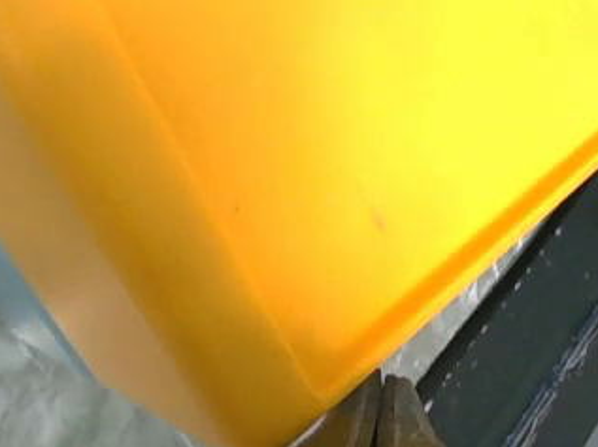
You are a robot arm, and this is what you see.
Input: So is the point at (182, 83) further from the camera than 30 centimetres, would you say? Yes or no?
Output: No
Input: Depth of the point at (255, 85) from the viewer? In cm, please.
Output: 12 centimetres
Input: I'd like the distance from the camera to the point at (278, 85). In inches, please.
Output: 5 inches
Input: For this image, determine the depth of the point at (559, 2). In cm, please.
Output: 16 centimetres
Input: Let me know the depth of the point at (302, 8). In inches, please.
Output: 5 inches
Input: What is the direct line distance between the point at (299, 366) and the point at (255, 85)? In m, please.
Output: 0.04 metres
